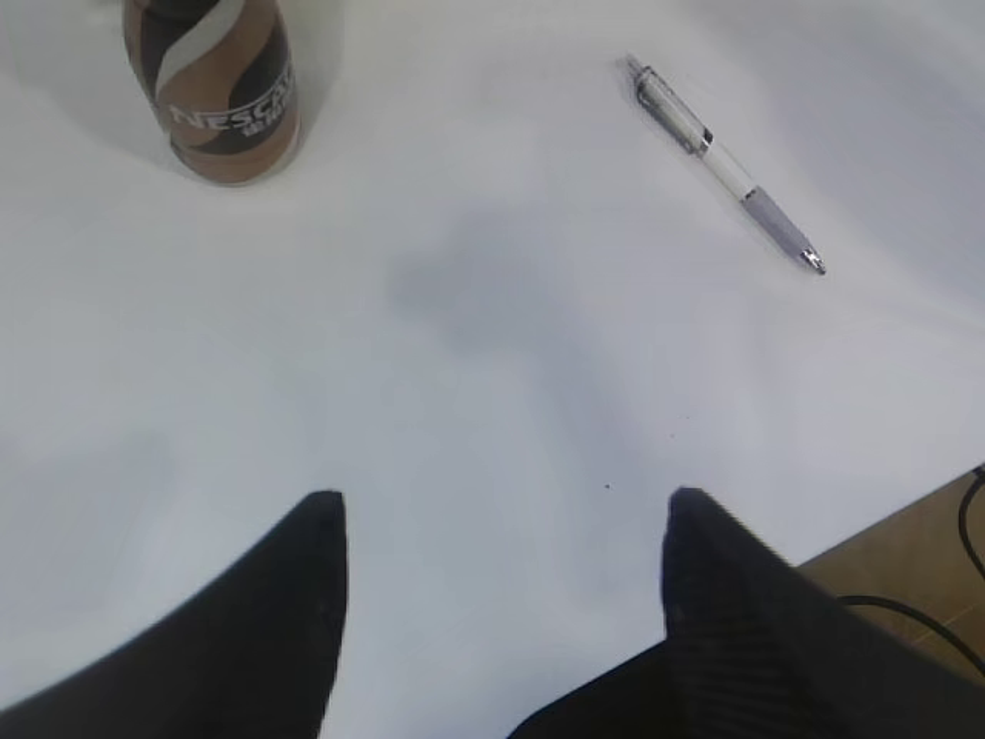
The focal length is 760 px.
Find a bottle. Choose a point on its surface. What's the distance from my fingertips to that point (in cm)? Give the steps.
Where the fingertips would meet: pixel (506, 544), depth: about 12.0 cm
Bottle: pixel (210, 60), depth: about 25.8 cm
Forward = object depth - fingertip depth = 25.8 - 12.0 = 13.8 cm
Right of the fingertips: about -9.8 cm
Down from the fingertips: about -12.8 cm
Total distance = sqrt(forward^2 + right^2 + down^2) = sqrt(13.8^2 + (-9.8)^2 + (-12.8)^2) = 21.2 cm
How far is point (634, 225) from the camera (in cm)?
37.5
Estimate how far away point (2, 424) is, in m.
0.305
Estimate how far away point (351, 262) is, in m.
0.346
